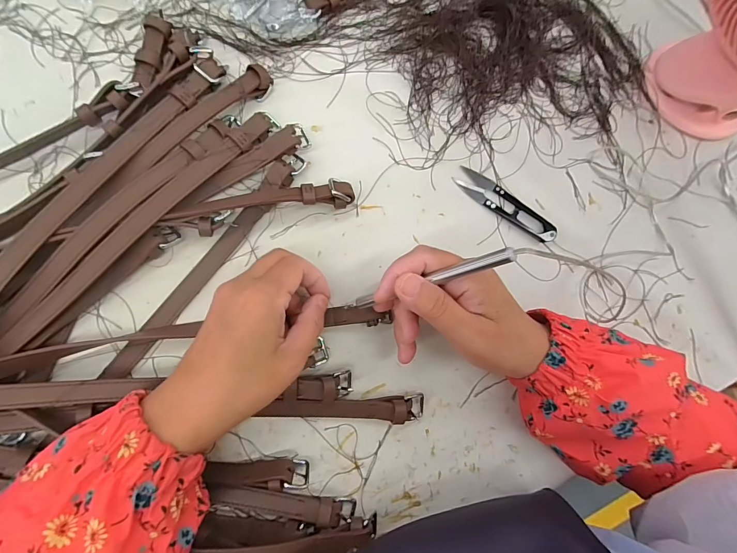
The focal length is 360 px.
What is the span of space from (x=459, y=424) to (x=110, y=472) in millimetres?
240

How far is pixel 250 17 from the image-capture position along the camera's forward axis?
1.031ft

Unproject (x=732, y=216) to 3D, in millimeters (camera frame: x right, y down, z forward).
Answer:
(351, -58, 349)

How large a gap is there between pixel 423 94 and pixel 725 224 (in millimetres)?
315

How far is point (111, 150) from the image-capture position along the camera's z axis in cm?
27.3

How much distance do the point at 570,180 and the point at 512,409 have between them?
21.8 cm

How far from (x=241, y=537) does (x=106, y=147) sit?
0.990 feet

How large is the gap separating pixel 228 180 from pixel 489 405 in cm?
28.6

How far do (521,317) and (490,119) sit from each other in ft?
0.640

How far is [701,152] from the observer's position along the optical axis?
353mm

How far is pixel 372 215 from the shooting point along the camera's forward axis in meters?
0.318

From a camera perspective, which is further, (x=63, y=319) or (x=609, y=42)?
(x=609, y=42)

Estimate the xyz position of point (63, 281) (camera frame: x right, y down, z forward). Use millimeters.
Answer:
(-220, 4, 261)

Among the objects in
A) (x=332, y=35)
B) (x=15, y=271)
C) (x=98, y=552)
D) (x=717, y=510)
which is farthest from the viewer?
(x=332, y=35)

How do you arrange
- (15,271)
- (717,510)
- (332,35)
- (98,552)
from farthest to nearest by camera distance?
(332,35), (15,271), (717,510), (98,552)

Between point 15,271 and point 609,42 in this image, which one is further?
point 609,42

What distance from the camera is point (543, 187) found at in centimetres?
33.7

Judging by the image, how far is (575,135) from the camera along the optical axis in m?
0.347

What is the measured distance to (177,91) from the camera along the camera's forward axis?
28.8 centimetres

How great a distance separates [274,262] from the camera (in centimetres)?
25.2

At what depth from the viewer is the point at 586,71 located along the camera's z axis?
13.64 inches

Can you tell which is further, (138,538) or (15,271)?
(15,271)

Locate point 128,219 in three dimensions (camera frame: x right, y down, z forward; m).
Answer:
(-0.176, -0.041, 0.265)
